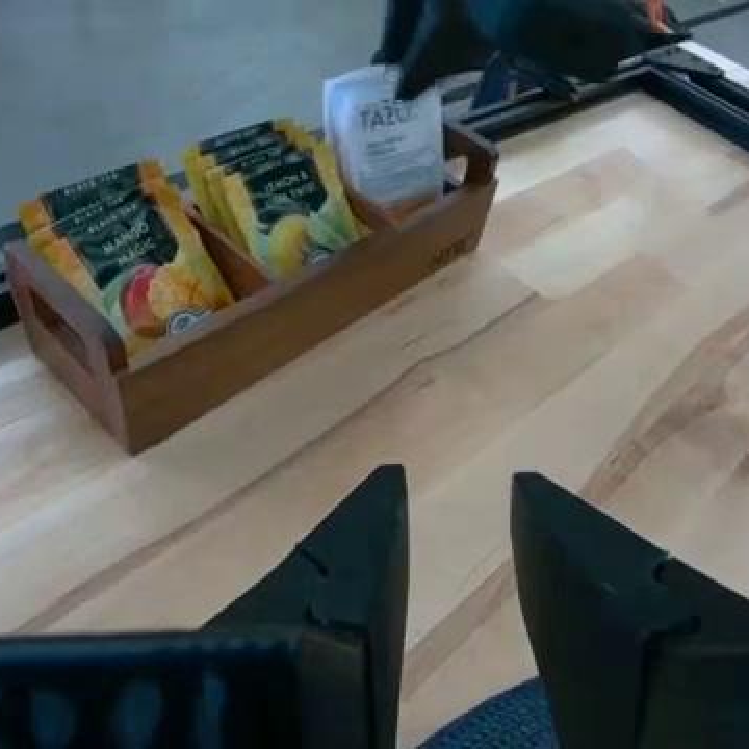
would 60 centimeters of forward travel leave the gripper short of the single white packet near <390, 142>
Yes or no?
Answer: No.
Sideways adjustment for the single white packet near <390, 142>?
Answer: Left by 2 centimeters.
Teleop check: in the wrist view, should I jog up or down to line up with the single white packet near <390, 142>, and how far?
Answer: Up by 5 centimeters.
